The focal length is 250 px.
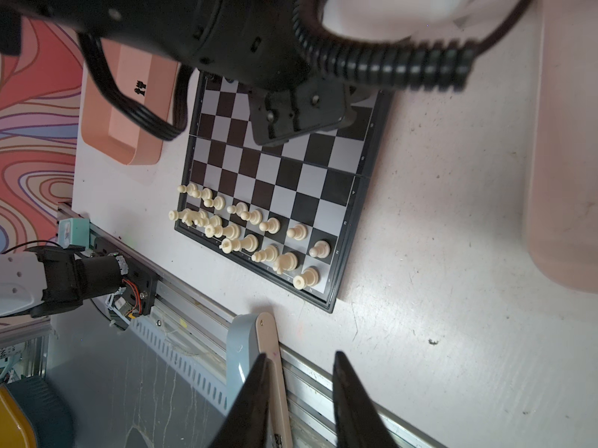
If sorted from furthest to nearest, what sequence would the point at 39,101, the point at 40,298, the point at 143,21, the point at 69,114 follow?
the point at 69,114
the point at 39,101
the point at 40,298
the point at 143,21

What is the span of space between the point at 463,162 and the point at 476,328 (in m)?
0.13

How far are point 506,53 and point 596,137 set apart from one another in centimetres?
8.1

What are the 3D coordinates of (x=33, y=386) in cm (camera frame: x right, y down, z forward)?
(-63.9, 36.7, 60.3)

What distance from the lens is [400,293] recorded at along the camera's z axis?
9.10 inches

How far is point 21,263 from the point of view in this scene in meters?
0.31

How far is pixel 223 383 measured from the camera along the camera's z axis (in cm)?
34.0

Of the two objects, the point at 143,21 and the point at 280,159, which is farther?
the point at 280,159

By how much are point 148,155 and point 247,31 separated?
0.36 metres

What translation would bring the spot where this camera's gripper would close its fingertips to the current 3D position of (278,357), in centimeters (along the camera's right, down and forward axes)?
(-2.3, 9.4, 19.5)

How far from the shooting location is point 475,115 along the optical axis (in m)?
0.20

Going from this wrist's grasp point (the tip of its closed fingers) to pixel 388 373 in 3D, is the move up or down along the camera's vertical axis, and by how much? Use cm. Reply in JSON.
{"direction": "down", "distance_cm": 8.3}

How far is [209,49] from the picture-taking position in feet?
0.31

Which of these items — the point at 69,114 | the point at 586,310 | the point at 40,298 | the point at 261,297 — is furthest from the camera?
the point at 69,114

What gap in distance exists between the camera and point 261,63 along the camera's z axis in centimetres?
11.2

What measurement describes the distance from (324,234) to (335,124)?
13.1 cm

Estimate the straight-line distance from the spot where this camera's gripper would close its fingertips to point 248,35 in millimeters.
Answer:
121

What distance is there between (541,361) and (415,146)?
7.06 inches

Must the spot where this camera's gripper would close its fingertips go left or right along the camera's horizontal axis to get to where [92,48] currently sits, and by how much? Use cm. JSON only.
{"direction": "left", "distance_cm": 7.5}

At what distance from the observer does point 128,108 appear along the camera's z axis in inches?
3.86

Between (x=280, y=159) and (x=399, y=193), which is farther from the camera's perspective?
(x=280, y=159)

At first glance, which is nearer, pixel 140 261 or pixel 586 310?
pixel 586 310

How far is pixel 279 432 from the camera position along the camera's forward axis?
277mm

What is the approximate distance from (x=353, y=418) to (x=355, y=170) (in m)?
0.19

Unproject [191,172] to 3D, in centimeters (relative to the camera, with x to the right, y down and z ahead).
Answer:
(-14.4, -6.5, 33.6)

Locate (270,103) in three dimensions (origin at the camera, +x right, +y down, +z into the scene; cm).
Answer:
(-1.7, -6.7, 14.8)

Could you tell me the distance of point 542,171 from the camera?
0.591 feet
